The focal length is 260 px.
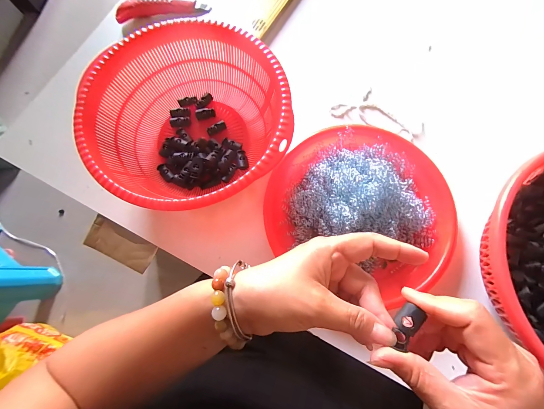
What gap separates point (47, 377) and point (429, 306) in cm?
29.1

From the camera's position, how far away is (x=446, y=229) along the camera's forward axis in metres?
0.314

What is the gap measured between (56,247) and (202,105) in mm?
786

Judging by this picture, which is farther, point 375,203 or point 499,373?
point 375,203

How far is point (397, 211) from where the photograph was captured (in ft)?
0.962

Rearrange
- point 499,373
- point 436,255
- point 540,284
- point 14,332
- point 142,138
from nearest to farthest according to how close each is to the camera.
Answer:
point 499,373, point 540,284, point 436,255, point 142,138, point 14,332

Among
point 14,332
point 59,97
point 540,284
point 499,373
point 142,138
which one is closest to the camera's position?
point 499,373

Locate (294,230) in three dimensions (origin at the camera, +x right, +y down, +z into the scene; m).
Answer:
(0.028, 0.031, 0.316)

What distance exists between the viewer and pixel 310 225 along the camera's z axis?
31.6 centimetres

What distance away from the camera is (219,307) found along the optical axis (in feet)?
0.598

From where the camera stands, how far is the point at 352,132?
0.344 metres

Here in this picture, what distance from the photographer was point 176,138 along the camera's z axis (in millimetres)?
353

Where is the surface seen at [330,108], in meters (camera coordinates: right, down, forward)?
(0.087, -0.141, 0.383)

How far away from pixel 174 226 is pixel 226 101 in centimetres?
19.5

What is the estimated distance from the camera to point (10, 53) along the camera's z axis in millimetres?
1053

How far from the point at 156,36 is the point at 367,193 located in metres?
0.326

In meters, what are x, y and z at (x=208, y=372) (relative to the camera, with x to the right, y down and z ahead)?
(-0.065, 0.172, 0.265)

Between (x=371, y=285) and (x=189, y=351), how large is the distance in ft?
0.502

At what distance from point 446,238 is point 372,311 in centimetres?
18.4

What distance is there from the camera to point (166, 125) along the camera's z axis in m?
0.371

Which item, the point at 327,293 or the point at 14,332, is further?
the point at 14,332

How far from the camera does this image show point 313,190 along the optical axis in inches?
12.89
